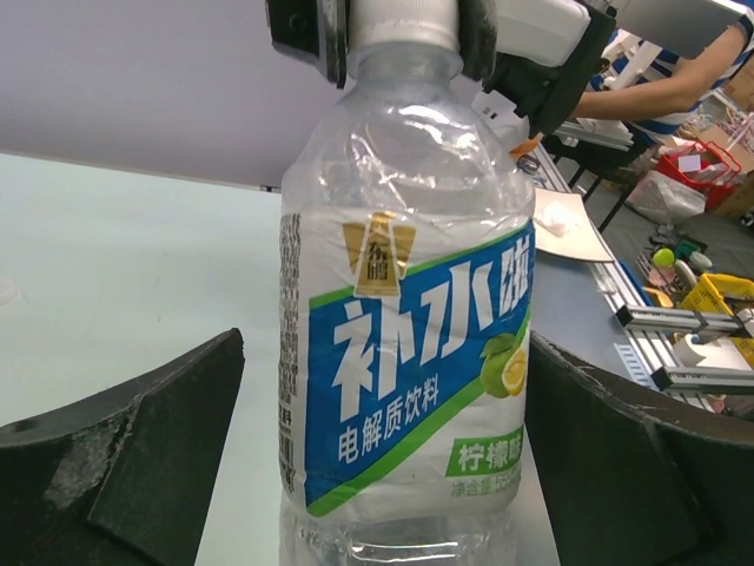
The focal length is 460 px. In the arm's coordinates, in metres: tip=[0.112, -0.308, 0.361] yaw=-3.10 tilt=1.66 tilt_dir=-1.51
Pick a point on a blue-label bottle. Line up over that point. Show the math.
Blue-label bottle: pixel (401, 354)
Spot straight below the gripper: (375, 341)
Gap right in the image ≈ -0.002 m
Gap up in the image ≈ -0.030 m
Image right, in the arm's axes = (cos(yaw), sin(yaw)) = (cos(-3.10), sin(-3.10)) = (-0.999, -0.042)
Image up, in the arm's axes = (-sin(yaw), cos(yaw)) = (0.042, -0.999)
Move = gap right × image right + gap up × image up = -0.002 × (-0.999, -0.042) + (-0.030) × (0.042, -0.999) = (0.001, 0.030) m
Goal = tip + move = (0.112, -0.308) + (0.001, 0.030) = (0.113, -0.278) m
Distance to move = √(0.001² + 0.030²) = 0.030 m
Lined up before the move (within 0.02 m)? 0.030 ≥ 0.02, so no
